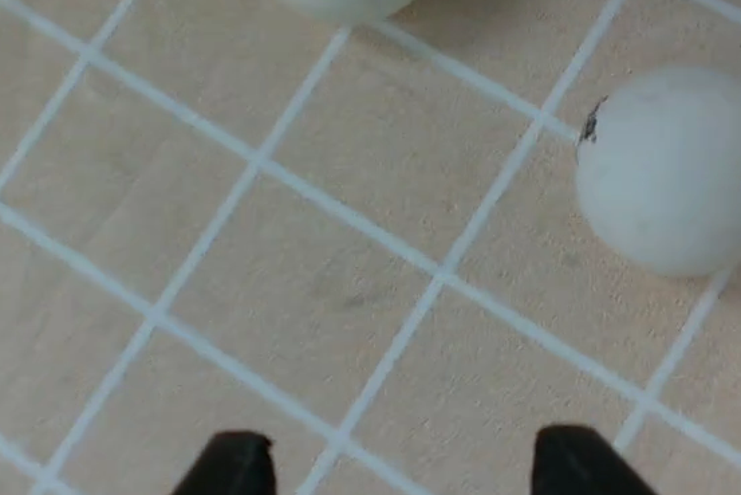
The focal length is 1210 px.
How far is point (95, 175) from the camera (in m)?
0.269
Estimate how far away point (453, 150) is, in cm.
25.9
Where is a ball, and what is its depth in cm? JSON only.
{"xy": [686, 152], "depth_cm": 21.4}
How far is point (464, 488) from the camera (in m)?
0.242
